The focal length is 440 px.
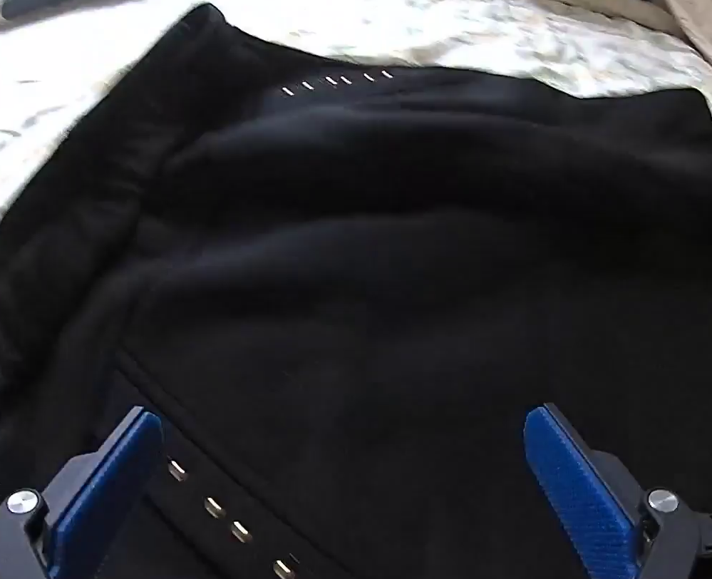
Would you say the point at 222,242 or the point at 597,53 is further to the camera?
the point at 597,53

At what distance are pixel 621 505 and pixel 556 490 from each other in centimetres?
2.5

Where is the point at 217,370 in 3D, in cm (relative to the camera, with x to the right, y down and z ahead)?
(-5.3, 3.1, 16.2)

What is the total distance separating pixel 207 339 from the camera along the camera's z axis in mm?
171

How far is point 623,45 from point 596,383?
22.04 inches

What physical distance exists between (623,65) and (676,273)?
382mm

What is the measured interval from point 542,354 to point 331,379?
82 millimetres

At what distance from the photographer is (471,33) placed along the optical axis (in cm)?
43.4

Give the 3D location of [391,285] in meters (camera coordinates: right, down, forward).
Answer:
(0.015, -0.002, 0.179)

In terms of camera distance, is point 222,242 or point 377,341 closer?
point 377,341

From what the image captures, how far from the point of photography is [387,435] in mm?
145

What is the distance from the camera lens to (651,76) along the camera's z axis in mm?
390

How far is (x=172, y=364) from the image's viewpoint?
0.540 ft

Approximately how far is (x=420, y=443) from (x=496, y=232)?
0.099m

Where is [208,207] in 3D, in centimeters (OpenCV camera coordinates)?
(-7.5, -4.2, 21.3)

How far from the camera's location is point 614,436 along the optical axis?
0.134m

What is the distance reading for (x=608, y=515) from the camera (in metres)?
0.064

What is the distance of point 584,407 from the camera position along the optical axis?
144 millimetres

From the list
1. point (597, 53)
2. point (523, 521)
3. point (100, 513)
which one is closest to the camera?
point (100, 513)

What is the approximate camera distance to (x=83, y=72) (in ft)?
1.418

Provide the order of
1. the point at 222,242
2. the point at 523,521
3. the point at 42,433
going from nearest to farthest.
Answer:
the point at 523,521
the point at 42,433
the point at 222,242

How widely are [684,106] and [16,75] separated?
85.4 cm

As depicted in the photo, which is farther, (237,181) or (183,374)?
(237,181)
